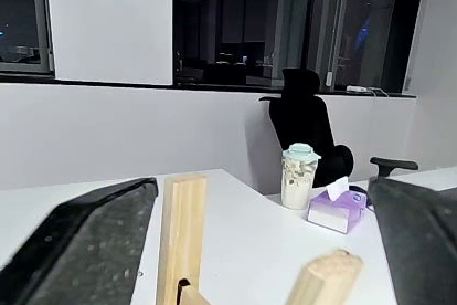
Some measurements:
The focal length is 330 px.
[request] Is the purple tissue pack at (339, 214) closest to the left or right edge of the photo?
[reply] Right.
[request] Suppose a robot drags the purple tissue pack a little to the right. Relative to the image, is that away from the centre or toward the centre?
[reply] Away from the centre.
